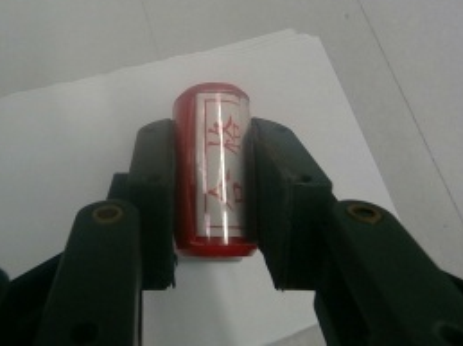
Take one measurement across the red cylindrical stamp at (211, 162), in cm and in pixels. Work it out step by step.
Physical size ≈ 4.2 cm
Opposite edges: (208, 83), (216, 256)
Size in the image = sqrt((216 - 208)^2 + (256 - 83)^2) = 173 px
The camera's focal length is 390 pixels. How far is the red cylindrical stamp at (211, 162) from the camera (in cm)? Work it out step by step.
Depth = focal length * physical size / size in the image = 390 * 4.2 / 173 = 9.5 cm
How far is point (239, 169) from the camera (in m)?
0.093
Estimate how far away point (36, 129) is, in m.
0.140
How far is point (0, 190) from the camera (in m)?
0.133
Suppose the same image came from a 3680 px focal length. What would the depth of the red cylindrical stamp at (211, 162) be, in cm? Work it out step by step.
Depth = focal length * physical size / size in the image = 3680 * 4.2 / 173 = 89.3 cm
